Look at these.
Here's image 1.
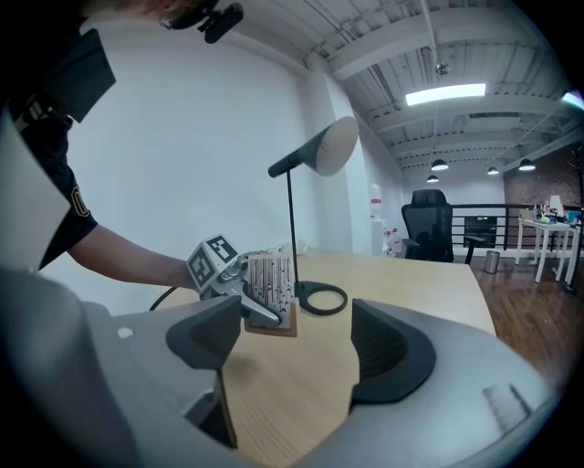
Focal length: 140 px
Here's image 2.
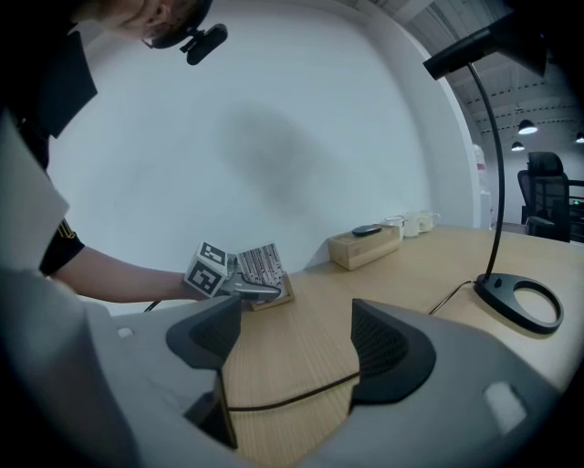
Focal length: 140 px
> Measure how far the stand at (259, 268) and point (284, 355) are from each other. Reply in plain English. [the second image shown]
The Euclidean distance from the stand at (259, 268) to point (284, 355) measures 0.16 metres.
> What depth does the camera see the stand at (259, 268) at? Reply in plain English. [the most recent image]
The picture puts the stand at (259, 268) at a depth of 0.26 metres.
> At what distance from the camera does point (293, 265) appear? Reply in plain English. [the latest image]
In camera coordinates, point (293, 265) has a depth of 0.43 metres.
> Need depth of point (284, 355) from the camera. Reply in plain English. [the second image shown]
The camera is separated from point (284, 355) by 0.16 metres.
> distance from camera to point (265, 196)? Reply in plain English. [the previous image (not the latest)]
Looking through the camera, point (265, 196) is about 0.84 metres away.
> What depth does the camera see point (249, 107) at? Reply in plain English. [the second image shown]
Point (249, 107) appears at a camera distance of 0.34 metres.
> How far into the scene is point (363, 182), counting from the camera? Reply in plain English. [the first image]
Point (363, 182) lies at roughly 1.29 metres from the camera.
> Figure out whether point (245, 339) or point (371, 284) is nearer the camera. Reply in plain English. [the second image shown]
Of point (371, 284) and point (245, 339), the one in front from the camera's view is point (245, 339).
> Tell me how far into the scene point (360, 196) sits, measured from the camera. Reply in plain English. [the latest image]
From the lens, point (360, 196) is about 0.47 metres away.
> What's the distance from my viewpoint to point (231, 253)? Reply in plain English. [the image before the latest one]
Measured from the camera, point (231, 253) is 0.24 metres away.
